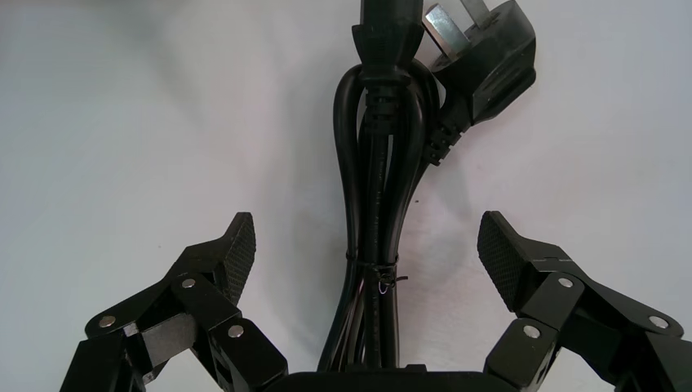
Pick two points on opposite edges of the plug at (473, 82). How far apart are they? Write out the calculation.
True size ≈ 3.3 cm
Edges: (441, 82), (534, 82)
Apparent size = 534 - 441 = 93 px
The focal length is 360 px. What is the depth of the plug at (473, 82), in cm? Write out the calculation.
Depth = focal length × true size / apparent size = 360 × 3.3 / 93 = 12.8 cm
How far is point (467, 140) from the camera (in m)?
0.161
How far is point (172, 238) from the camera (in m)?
0.212
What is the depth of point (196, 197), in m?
0.201
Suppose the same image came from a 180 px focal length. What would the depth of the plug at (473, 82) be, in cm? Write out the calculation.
Depth = focal length × true size / apparent size = 180 × 3.3 / 93 = 6.4 cm
